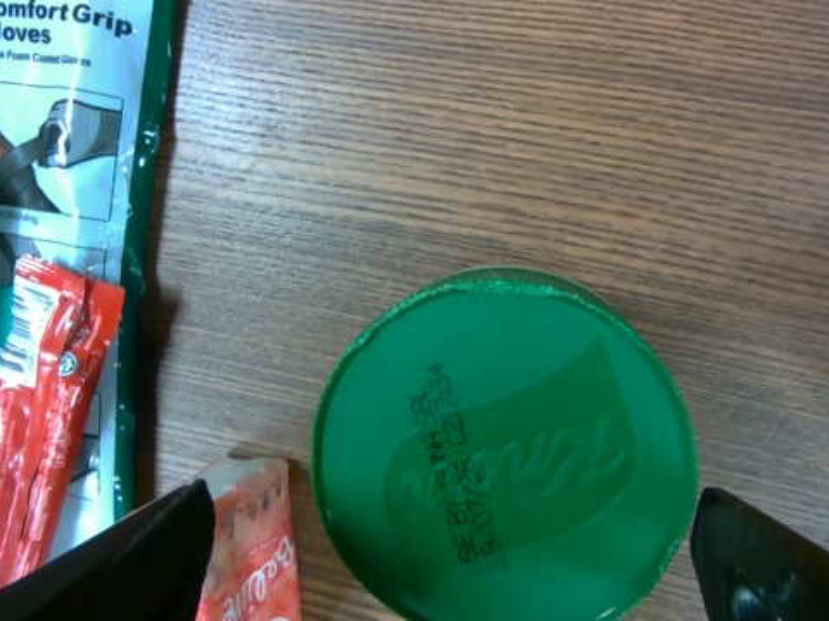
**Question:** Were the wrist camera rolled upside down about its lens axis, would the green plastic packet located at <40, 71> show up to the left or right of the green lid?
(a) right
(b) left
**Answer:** a

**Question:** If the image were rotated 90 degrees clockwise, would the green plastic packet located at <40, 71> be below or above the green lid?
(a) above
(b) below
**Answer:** a

